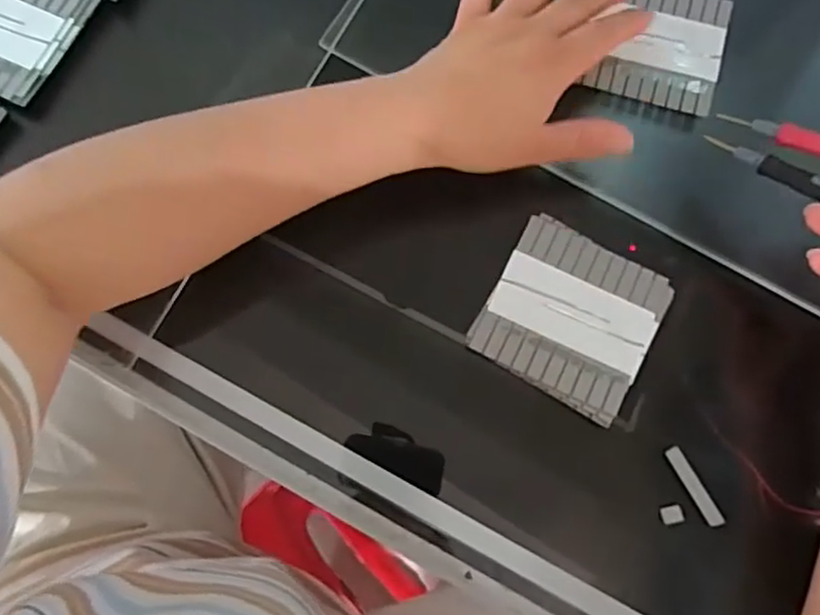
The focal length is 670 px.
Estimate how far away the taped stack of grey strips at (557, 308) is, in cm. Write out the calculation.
Edge pixels: (498, 278), (645, 359)
Actual size ≈ 8.4 cm
Size in pixels = √((645 - 498)² + (359 - 278)²) = 168 px
Depth = focal length · actual size / size in pixels = 670 · 8.4 / 168 = 33.5 cm
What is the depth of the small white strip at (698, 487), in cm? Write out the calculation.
Edge pixels: (669, 446), (720, 527)
Actual size ≈ 4.5 cm
Size in pixels = √((720 - 669)² + (527 - 446)²) = 96 px
Depth = focal length · actual size / size in pixels = 670 · 4.5 / 96 = 31.4 cm
